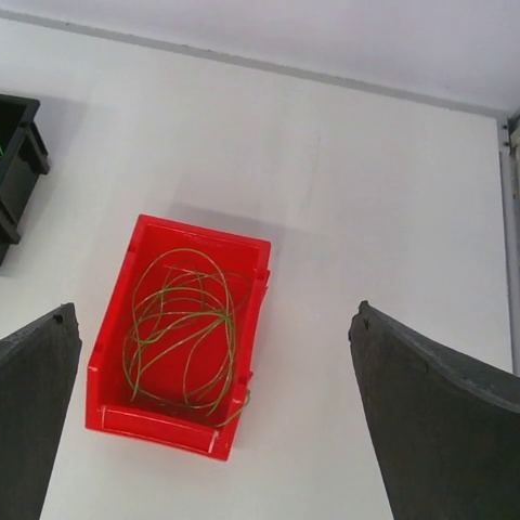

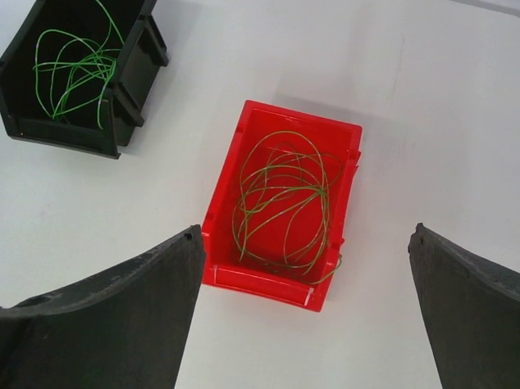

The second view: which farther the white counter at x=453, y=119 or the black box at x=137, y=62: The white counter.
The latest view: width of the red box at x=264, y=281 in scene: 4.7 inches.
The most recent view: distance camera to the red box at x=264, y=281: 12.8 inches.
